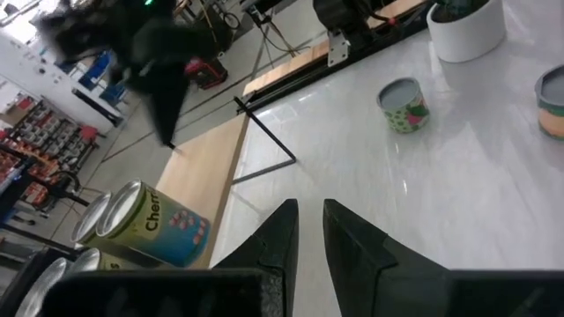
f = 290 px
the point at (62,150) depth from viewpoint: 459.9 centimetres.
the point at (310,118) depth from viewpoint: 61.6 centimetres.
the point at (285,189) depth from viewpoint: 53.3 centimetres.
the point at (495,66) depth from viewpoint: 41.8 centimetres.
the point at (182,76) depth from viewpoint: 28.4 centimetres.
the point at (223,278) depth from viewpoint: 3.5 centimetres.
